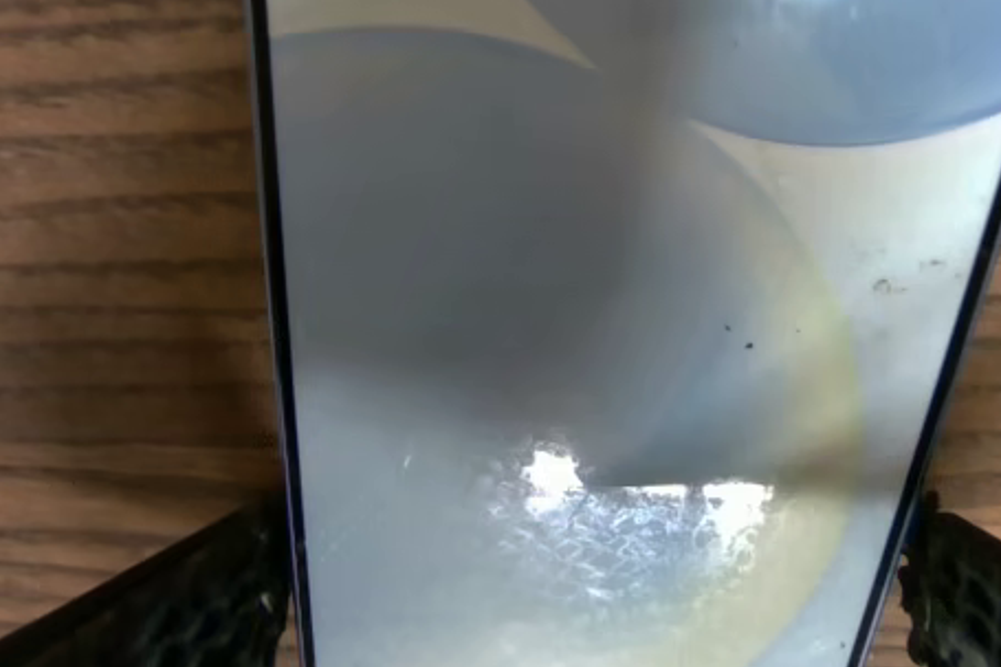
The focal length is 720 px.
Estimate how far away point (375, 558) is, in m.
0.089
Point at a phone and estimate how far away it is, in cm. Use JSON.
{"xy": [650, 113], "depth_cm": 6.8}
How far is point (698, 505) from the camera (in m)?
0.086
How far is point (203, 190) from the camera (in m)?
0.080
